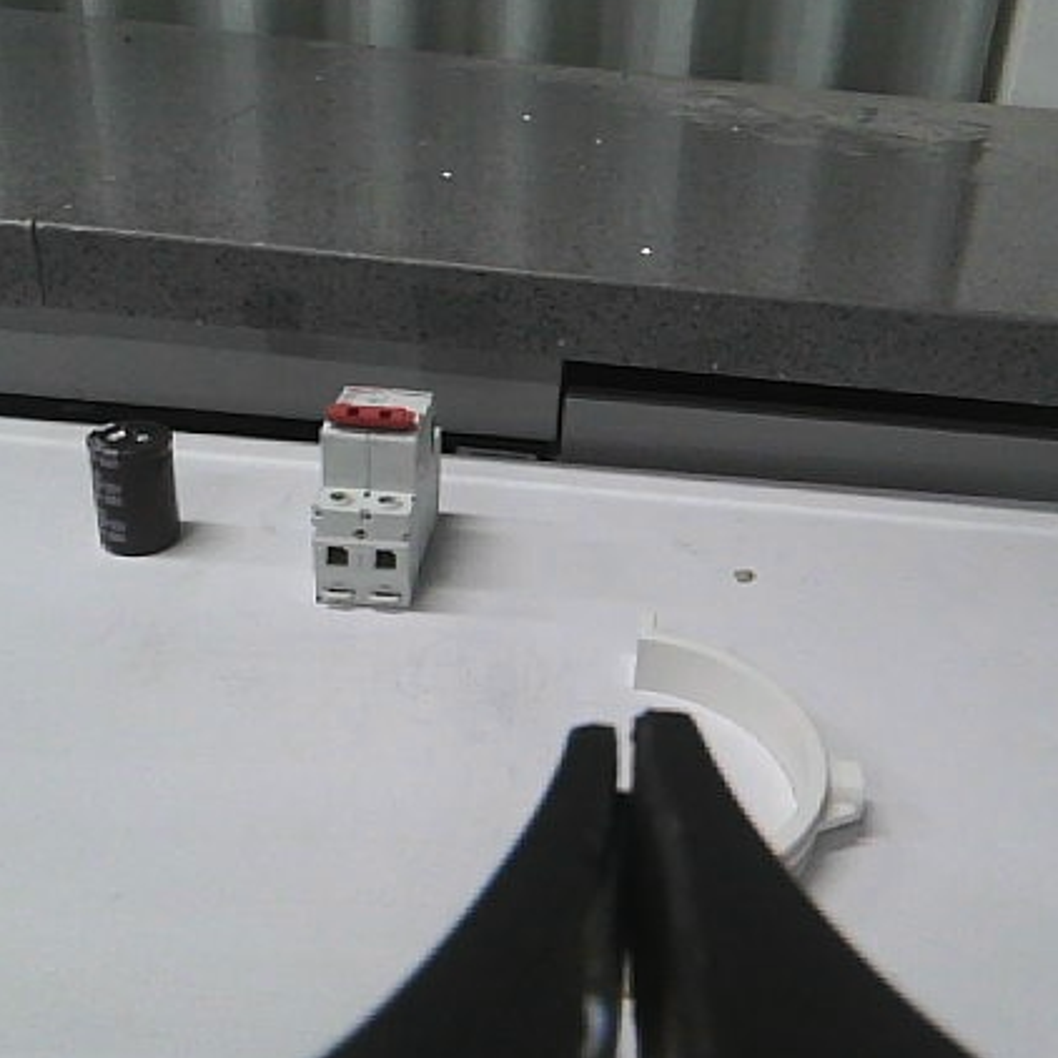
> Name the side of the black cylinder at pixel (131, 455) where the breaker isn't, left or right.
Left.
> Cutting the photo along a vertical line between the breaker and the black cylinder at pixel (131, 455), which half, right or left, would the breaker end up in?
Right.
